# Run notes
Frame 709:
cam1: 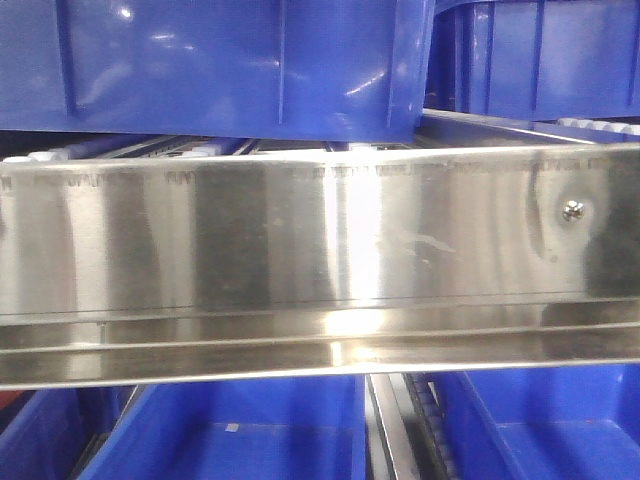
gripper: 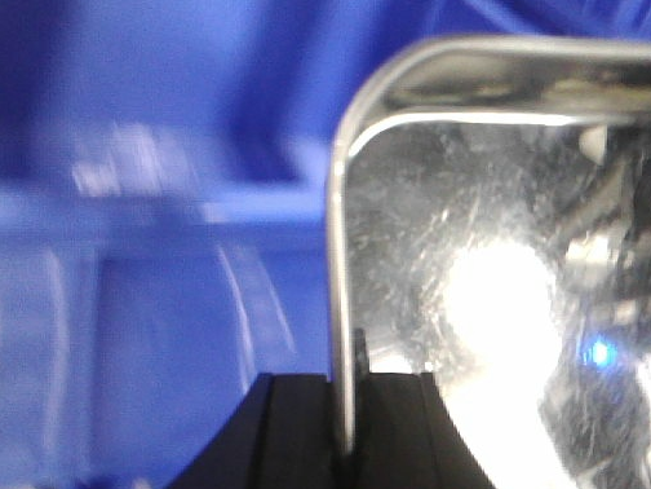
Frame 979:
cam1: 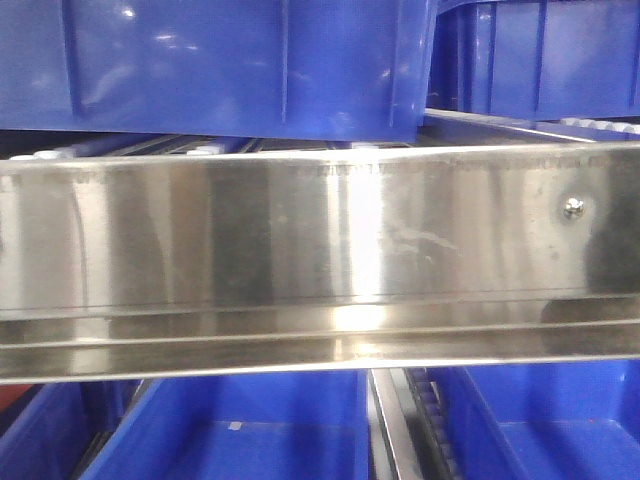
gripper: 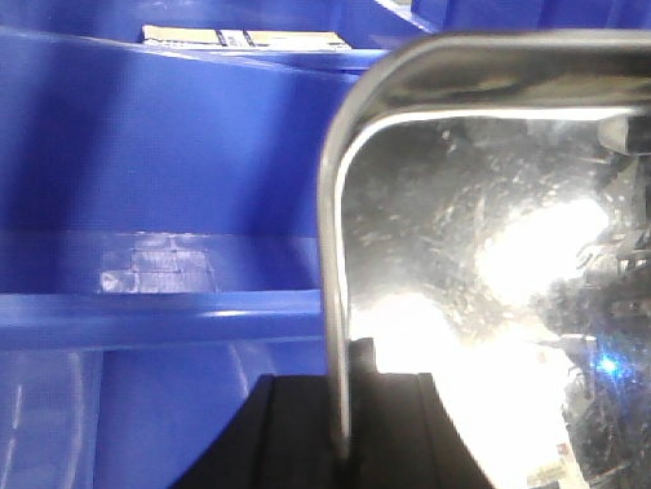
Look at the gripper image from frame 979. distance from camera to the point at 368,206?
6.1 in
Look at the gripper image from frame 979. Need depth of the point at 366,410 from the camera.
4.0 in
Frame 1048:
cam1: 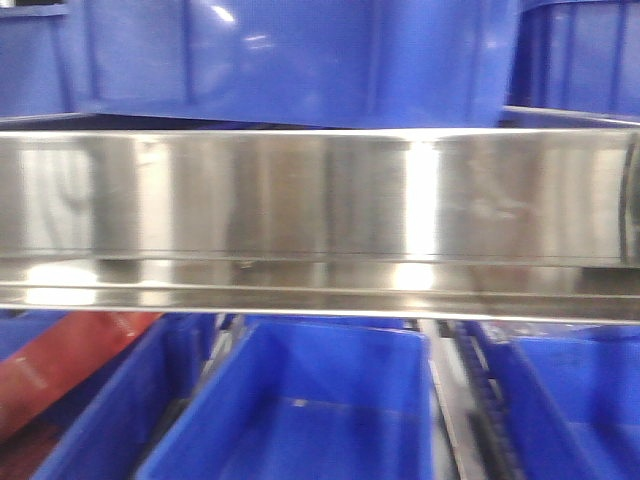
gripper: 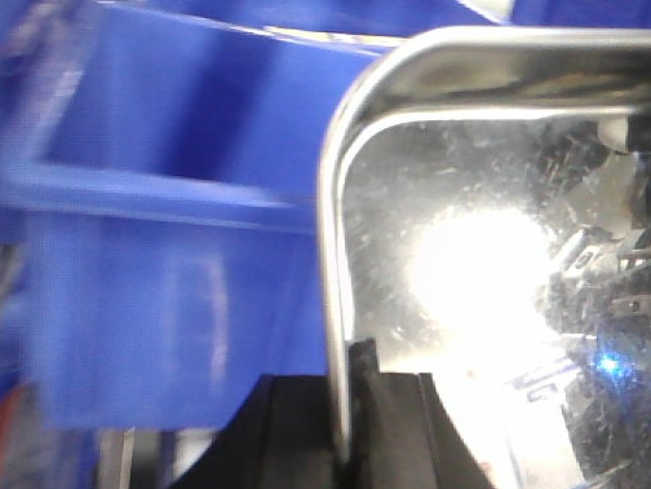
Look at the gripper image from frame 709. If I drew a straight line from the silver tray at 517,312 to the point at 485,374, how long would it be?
0.7 in
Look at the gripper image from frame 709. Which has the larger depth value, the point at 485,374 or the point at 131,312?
the point at 131,312
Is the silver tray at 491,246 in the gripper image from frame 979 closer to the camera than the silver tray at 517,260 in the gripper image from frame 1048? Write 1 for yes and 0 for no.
0
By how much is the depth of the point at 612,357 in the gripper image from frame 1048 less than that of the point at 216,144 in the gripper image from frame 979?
15.0 in
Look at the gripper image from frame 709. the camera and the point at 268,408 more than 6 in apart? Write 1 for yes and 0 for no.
0
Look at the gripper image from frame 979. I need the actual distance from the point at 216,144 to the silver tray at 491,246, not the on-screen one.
15.5 in
